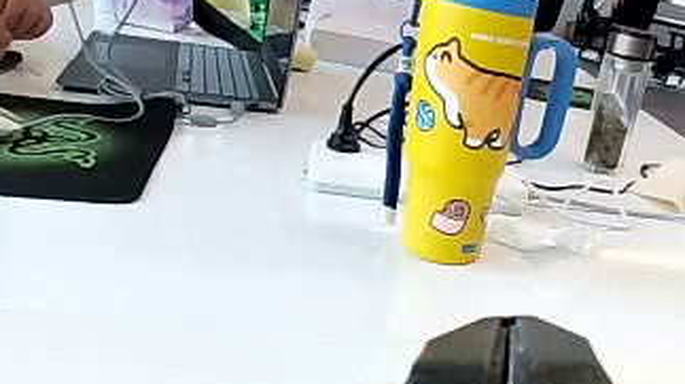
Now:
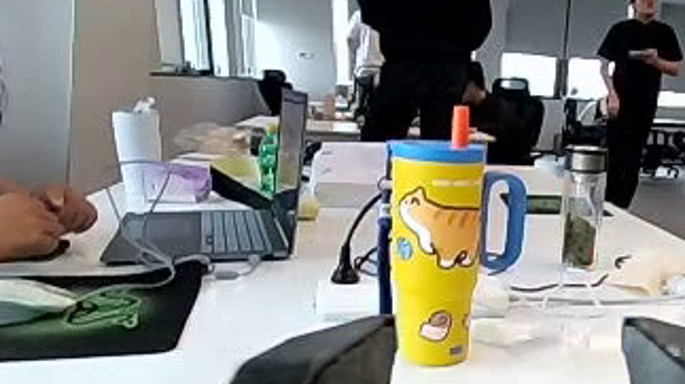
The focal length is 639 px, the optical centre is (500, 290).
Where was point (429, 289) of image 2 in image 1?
[448, 172]
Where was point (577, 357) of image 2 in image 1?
[603, 273]
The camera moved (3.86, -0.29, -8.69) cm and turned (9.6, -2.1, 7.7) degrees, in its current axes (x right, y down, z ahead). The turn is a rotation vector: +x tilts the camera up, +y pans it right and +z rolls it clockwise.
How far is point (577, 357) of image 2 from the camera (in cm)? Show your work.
Same point in image 1: (603, 273)
Lens distortion: small
Without the rotation = (603, 273) rotated by (-9.6, 2.1, -7.7) degrees = (632, 365)
Parallax in x = 632 - 577 = 55 px
Pixels from centre = 632 - 500 = 132 px
Depth = (focal length × move right - pixels from centre × move ahead) / parallax = (639 × 3.86 - 132 × (-8.69)) / 55 = (2466.54 - (-1147.08)) / 55 = 3613.62 / 55 = 65.7 cm
